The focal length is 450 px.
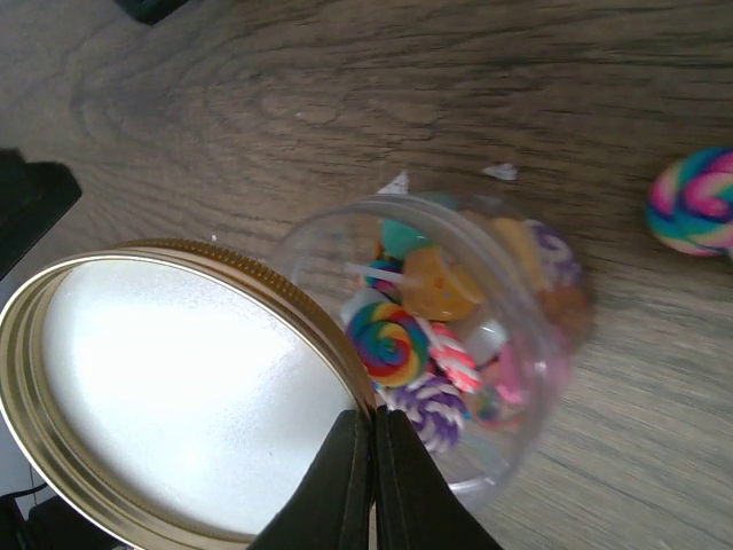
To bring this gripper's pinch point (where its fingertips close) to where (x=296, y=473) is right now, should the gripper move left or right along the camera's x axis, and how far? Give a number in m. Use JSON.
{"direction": "left", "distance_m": 0.018}

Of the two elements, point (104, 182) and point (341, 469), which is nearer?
point (341, 469)

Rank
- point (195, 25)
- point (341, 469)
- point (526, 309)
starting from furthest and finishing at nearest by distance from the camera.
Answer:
point (195, 25) > point (526, 309) > point (341, 469)

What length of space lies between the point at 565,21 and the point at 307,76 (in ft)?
0.334

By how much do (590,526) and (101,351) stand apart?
0.160 meters

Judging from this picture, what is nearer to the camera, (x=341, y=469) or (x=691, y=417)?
(x=341, y=469)

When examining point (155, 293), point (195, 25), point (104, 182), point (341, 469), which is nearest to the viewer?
point (341, 469)

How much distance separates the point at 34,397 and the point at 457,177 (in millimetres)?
138

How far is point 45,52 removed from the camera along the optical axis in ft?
1.110

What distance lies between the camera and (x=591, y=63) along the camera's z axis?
124 mm

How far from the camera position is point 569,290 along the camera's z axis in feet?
0.431

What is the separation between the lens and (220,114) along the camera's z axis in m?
0.225

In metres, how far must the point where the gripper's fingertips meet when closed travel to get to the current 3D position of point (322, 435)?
0.012

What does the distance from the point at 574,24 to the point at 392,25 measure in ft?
0.205

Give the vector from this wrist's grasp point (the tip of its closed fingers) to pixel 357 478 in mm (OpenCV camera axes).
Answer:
(-3, -4, -29)

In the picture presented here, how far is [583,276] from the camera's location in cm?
13.5

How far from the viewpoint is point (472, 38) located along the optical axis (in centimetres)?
14.2

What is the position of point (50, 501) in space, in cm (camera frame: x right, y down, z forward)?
(-25.6, 18.5, 36.1)

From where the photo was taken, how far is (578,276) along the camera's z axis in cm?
13.5

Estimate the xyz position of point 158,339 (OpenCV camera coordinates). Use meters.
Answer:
(-0.047, 0.015, 0.103)

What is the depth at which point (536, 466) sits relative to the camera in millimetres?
156

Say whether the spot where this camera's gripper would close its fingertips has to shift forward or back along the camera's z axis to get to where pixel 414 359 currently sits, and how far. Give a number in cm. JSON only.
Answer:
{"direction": "forward", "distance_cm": 2.8}

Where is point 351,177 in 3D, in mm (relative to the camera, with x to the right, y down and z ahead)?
(-5, -40, 182)

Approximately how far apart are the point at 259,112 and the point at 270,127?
0.010m

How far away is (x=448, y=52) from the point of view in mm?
148
